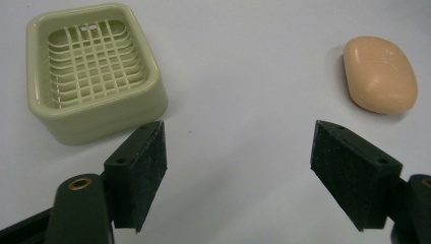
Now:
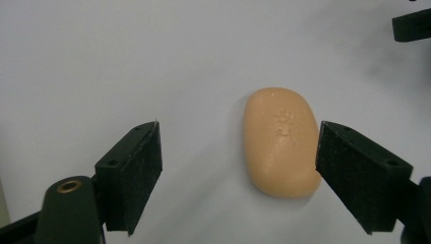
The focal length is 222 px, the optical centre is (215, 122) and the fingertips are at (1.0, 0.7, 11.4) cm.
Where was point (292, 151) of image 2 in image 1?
[393, 75]
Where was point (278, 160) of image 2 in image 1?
[380, 79]
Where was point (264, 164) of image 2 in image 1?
[367, 84]
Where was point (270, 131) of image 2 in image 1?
[374, 60]
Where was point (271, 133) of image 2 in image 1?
[375, 61]
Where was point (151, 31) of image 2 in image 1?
out of view
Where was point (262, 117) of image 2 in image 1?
[365, 51]
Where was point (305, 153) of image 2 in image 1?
[403, 77]
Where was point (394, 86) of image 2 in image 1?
out of view
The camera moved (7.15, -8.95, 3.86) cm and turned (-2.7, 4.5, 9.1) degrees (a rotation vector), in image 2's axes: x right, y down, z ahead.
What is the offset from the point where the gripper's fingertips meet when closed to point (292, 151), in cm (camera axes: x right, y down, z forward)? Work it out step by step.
Match in image 1: (393, 75)
Lens distortion: small
Corrected for the turn = (393, 75) rotated by (2.7, -4.5, -9.1) degrees = (358, 42)
Disparity in y = 42 - 151 = -109 px
Pixels from centre = 42 - 122 = -80 px
Depth = (focal length * move down - pixels from centre * move ahead) / disparity = (222 * (-8.95) - (-80) * 3.86) / (-109) = (-1986.9 - (-308.8)) / (-109) = -1678.1 / (-109) = 15.4 cm
Right of the camera = (x - centre x) * depth / focal length = (292 - 215) * 15.4 / 222 = 5.3 cm
Down from the camera = (y - centre y) * depth / focal length = (151 - 122) * 15.4 / 222 = 2.0 cm
From the fingertips = (right, down, depth) - fingertips = (5.3, 2.0, 15.4) - (1.0, 0.7, 11.4) = (4.3, 1.3, 4.0) cm
Between the fingers? no
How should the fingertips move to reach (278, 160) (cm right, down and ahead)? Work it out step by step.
Match in image 1: (380, 79)
Lens distortion: small
Corrected for the turn = (380, 79) rotated by (2.7, -4.5, -9.1) degrees = (347, 47)
Disparity in y = 47 - 160 = -113 px
Pixels from centre = 47 - 122 = -75 px
Depth = (focal length * move down - pixels from centre * move ahead) / disparity = (222 * (-8.95) - (-75) * 3.86) / (-113) = (-1986.9 - (-289.5)) / (-113) = -1697.4 / (-113) = 15.0 cm
Right of the camera = (x - centre x) * depth / focal length = (278 - 215) * 15.0 / 222 = 4.3 cm
Down from the camera = (y - centre y) * depth / focal length = (160 - 122) * 15.0 / 222 = 2.6 cm
From the fingertips = (right, down, depth) - fingertips = (4.3, 2.6, 15.0) - (1.0, 0.7, 11.4) = (3.3, 1.9, 3.6) cm
Between the fingers? no
